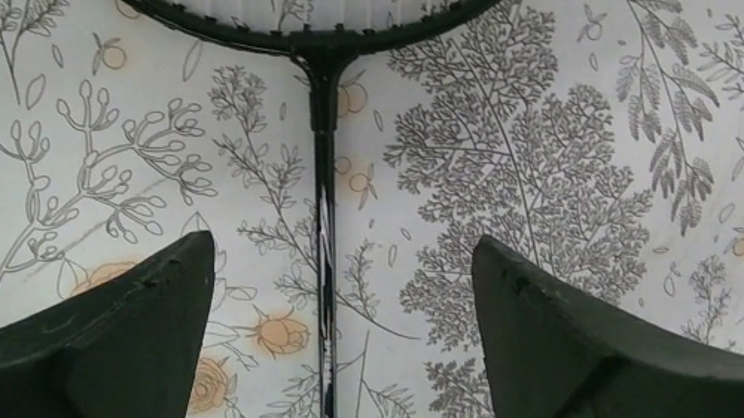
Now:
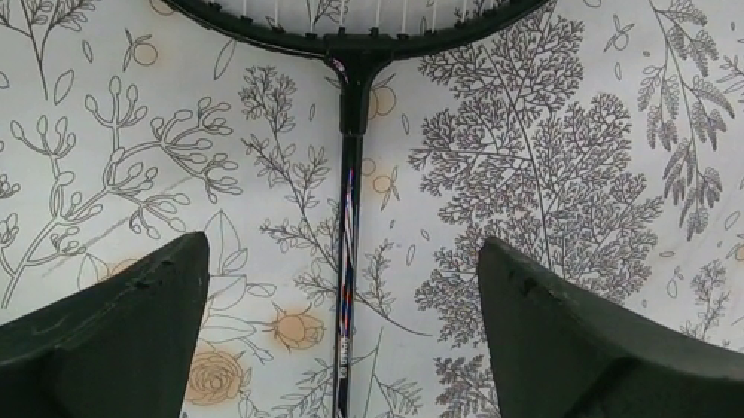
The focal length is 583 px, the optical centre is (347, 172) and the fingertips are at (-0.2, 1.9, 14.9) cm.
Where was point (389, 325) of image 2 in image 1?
[375, 328]
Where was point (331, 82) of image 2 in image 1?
[299, 80]
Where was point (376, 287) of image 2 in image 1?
[359, 288]
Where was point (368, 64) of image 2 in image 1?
[333, 60]
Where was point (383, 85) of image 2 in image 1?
[353, 82]
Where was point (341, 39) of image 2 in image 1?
[306, 36]
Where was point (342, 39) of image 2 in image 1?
[307, 36]
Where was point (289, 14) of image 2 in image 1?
[254, 12]
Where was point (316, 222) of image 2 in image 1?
[293, 222]
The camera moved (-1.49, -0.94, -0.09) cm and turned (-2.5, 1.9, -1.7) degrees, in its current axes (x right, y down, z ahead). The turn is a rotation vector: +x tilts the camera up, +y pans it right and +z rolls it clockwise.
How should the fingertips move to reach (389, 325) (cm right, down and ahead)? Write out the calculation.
Match in image 1: (375, 328)
Lens distortion: small
Without the rotation = (375, 328) rotated by (2.5, -1.9, 1.7) degrees = (351, 301)
Disparity in x = 351 − 389 = -38 px
Pixels from centre = 351 − 347 = 4 px
Depth = (focal length × move right − pixels from centre × move ahead) ÷ disparity = (583 × (-1.49) − 4 × (-0.09)) ÷ (-38) = (-868.67 − (-0.36)) ÷ (-38) = -868.31 ÷ (-38) = 22.9 cm
Right of the camera = (x − centre x) × depth ÷ focal length = (389 − 347) × 22.9 ÷ 583 = 1.6 cm
Down from the camera = (y − centre y) × depth ÷ focal length = (325 − 172) × 22.9 ÷ 583 = 6.0 cm
Offset = (right, down, depth) − fingertips = (1.6, 6.0, 22.9) − (-0.2, 1.9, 14.9) = (1.8, 4.1, 8.0) cm
Between the fingers? no
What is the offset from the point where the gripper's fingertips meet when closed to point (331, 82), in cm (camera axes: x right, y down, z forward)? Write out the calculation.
Match in image 1: (299, 80)
Lens distortion: small
Without the rotation = (299, 80) rotated by (2.5, -1.9, 1.7) degrees = (282, 52)
Disparity in x = 282 − 331 = -49 px
Pixels from centre = 282 − 347 = -65 px
Depth = (focal length × move right − pixels from centre × move ahead) ÷ disparity = (583 × (-1.49) − (-65) × (-0.09)) ÷ (-49) = (-868.67 − 5.85) ÷ (-49) = -874.52 ÷ (-49) = 17.8 cm
Right of the camera = (x − centre x) × depth ÷ focal length = (331 − 347) × 17.8 ÷ 583 = -0.5 cm
Down from the camera = (y − centre y) × depth ÷ focal length = (82 − 172) × 17.8 ÷ 583 = -2.7 cm
Offset = (right, down, depth) − fingertips = (-0.5, -2.7, 17.8) − (-0.2, 1.9, 14.9) = (-0.3, -4.6, 2.9) cm
Between the fingers? no
